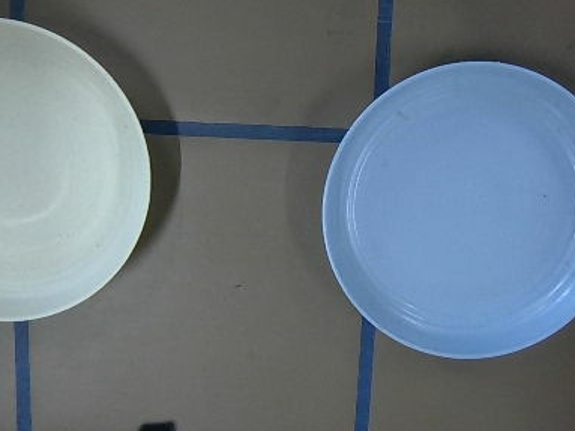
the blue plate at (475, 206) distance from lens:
18.8 in.
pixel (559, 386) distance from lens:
19.8 in.
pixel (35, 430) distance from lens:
21.1 in.
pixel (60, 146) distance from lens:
18.9 in.
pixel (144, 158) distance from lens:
18.1 in.
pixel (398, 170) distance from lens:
18.7 in.
